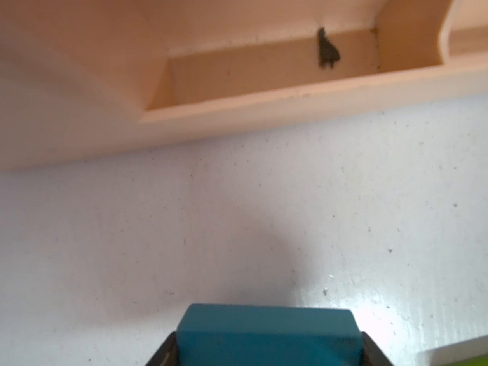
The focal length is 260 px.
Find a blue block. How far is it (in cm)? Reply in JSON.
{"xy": [264, 360], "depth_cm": 7.8}
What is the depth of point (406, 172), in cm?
11.6
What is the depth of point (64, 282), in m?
0.11
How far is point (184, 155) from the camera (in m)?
0.11
